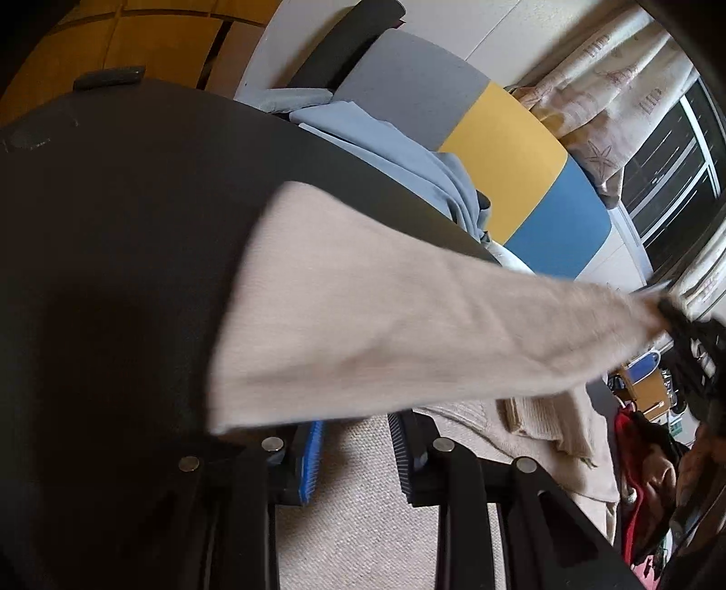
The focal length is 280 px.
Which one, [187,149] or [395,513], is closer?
[395,513]

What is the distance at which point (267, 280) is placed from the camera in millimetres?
157

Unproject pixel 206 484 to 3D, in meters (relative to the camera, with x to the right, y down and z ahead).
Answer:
(-0.043, 0.049, 0.061)

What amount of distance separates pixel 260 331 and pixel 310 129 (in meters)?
0.542

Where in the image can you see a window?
(657,159)

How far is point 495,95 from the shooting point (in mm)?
610

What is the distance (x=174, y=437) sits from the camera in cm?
8.8

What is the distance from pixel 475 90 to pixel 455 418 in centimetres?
95.0

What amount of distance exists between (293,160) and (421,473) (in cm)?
30.0

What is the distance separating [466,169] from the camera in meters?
0.750

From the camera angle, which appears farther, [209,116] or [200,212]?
[209,116]

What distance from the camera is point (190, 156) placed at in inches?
7.38

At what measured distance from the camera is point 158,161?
0.540 ft

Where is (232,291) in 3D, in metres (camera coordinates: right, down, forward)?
(-0.069, -0.013, 0.142)

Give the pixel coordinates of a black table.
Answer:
[113, 226]

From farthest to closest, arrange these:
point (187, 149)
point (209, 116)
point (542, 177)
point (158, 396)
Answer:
point (542, 177)
point (209, 116)
point (187, 149)
point (158, 396)

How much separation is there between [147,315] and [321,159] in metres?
0.273

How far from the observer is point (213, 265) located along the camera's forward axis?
14.5 cm

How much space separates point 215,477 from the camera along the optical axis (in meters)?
0.065

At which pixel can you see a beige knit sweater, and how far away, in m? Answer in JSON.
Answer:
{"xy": [363, 521], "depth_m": 0.104}
